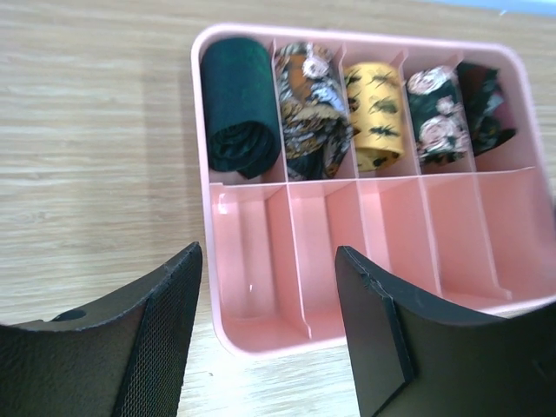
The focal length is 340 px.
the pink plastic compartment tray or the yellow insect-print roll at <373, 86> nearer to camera the yellow insect-print roll
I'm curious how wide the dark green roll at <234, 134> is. about 5.0 cm
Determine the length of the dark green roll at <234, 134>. about 11.2 cm
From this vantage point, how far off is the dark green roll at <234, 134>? about 28.7 cm
